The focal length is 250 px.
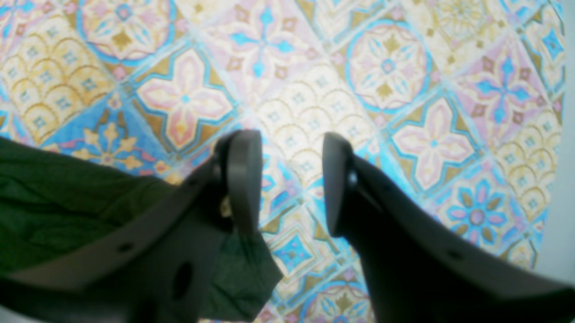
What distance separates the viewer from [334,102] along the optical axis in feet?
0.780

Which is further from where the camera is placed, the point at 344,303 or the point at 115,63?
the point at 344,303

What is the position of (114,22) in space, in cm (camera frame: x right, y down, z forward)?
(-15.3, -12.4, 21.5)

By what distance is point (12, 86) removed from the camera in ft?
0.695

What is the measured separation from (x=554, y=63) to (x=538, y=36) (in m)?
0.034

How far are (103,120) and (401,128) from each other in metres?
0.282

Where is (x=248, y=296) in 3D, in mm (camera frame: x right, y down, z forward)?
(-38, 133, 243)

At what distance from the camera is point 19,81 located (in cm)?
21.2

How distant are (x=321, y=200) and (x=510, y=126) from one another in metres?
0.217

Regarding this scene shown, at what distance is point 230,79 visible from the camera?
22.8cm

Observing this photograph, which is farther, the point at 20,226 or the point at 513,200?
the point at 513,200

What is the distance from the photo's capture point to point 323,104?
237 mm

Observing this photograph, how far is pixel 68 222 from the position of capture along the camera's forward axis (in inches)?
8.63

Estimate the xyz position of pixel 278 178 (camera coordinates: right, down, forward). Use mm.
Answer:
(-8, 16, 238)

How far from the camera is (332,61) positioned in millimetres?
235

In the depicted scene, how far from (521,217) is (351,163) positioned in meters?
0.301

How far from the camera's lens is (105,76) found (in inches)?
8.59

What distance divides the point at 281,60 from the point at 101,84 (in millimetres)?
164

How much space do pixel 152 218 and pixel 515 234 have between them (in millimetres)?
356

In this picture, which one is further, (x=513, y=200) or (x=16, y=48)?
(x=513, y=200)

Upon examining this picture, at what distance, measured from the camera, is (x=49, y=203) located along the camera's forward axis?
21.6 centimetres
